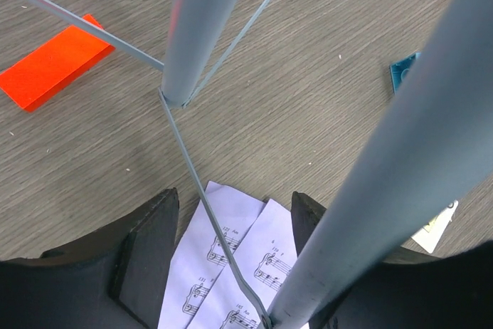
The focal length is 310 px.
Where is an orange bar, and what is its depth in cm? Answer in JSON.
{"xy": [68, 55], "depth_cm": 20.6}
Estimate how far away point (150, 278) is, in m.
0.10
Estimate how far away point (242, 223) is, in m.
0.24
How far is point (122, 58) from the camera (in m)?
0.23
